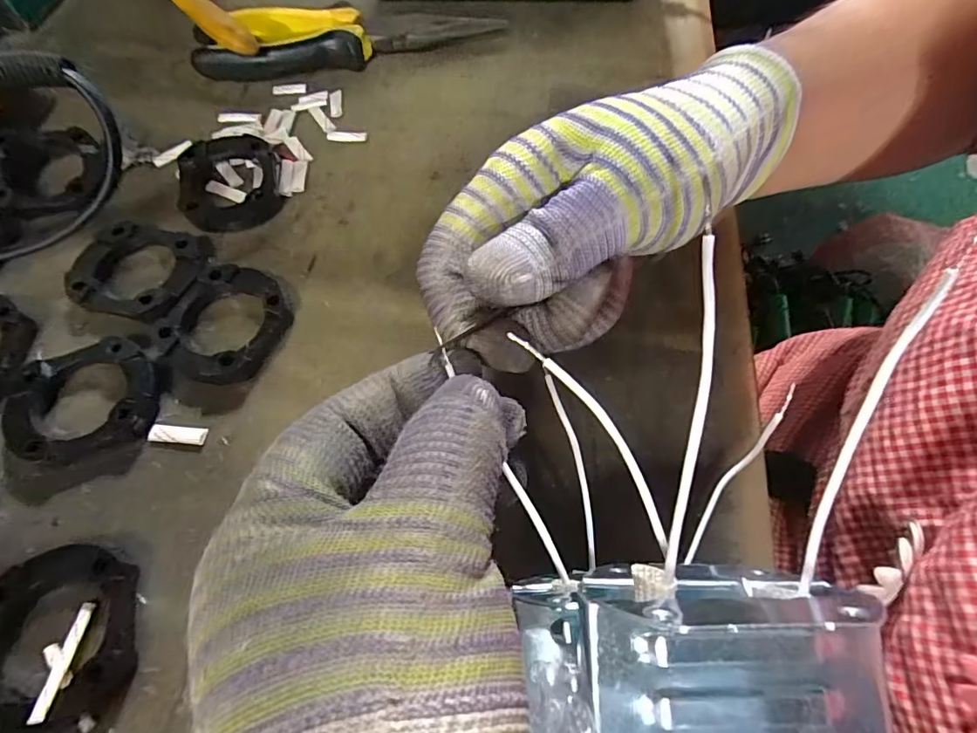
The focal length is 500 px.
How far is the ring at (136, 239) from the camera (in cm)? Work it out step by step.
Endpoints: (67, 271), (201, 271)
Actual span: about 6.6 cm
Span in pixels = 201 - 67 = 134 px
Distance from the camera = focal length * actual span / span in pixels = 500 * 6.6 / 134 = 24.6 cm
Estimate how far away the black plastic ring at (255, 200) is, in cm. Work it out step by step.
Endpoints: (178, 198), (286, 199)
Actual span: about 5.8 cm
Span in pixels = sqrt((286 - 178)^2 + (199 - 198)^2) = 108 px
Distance from the camera = focal length * actual span / span in pixels = 500 * 5.8 / 108 = 26.9 cm
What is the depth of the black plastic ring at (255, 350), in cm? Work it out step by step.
Endpoints: (273, 276), (180, 374)
Actual span: about 6.3 cm
Span in pixels = sqrt((273 - 180)^2 + (374 - 276)^2) = 135 px
Distance from the camera = focal length * actual span / span in pixels = 500 * 6.3 / 135 = 23.3 cm
